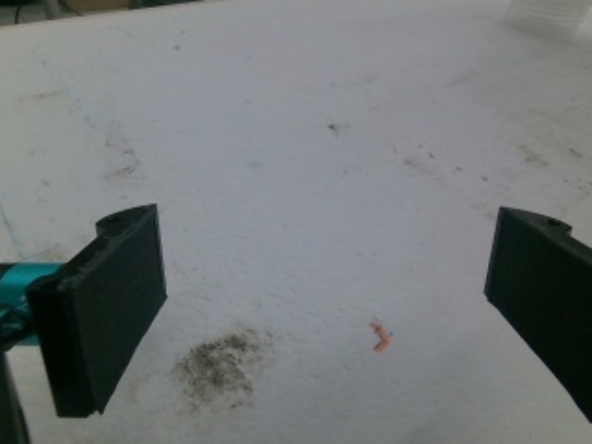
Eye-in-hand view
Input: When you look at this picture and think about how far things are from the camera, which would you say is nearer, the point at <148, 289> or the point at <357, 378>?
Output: Going with the point at <148, 289>.
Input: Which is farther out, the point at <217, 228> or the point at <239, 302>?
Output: The point at <217, 228> is more distant.
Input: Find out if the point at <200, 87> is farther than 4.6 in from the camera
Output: Yes
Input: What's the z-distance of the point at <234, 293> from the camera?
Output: Approximately 5.9 in.
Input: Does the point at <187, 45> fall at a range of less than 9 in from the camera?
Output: No
